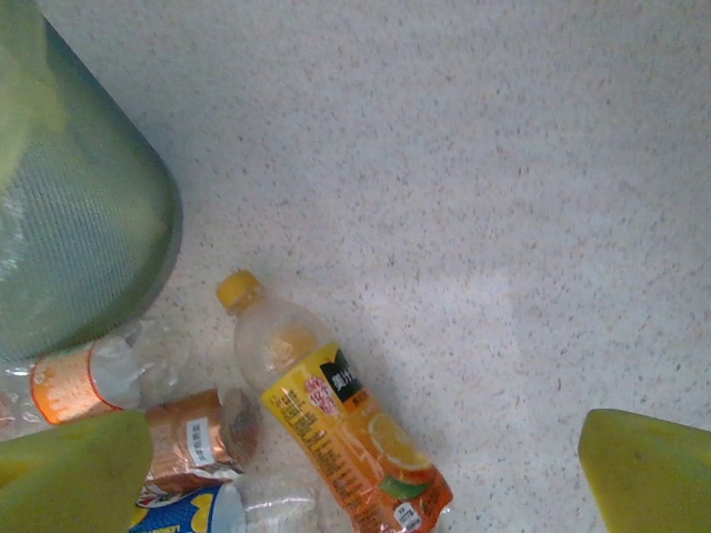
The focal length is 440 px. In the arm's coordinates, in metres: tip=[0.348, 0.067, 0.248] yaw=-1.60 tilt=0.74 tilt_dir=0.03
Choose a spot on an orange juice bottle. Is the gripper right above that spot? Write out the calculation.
Orange juice bottle: pixel (344, 426)
Spot straight below the gripper: (378, 409)
Gap right in the picture ≈ -0.020 m
Gap up in the picture ≈ -0.010 m
Picture right, in the arm's axes = (cos(yaw), sin(yaw)) = (cos(-1.60), sin(-1.60)) = (-0.029, -1.000)
Picture up, in the arm's axes = (-sin(yaw), cos(yaw)) = (1.000, -0.029)
Move = gap right · picture right + gap up · picture up = -0.020 · (-0.029, -1.000) + (-0.010) · (1.000, -0.029) = (-0.009, 0.020) m
Goal = tip + move = (0.348, 0.067) + (-0.009, 0.020) = (0.339, 0.087) m
Length of the move = √((-0.009)² + 0.020²) = 0.022 m
Lined up (within 0.02 m)? 0.022 ≥ 0.02, so no
